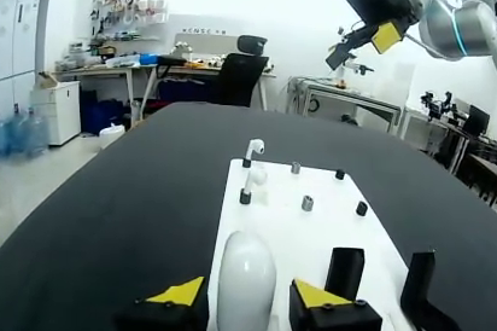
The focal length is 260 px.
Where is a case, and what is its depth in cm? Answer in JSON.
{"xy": [246, 289], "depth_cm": 8.8}
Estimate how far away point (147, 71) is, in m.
2.578
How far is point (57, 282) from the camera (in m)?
0.129
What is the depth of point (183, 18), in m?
2.519
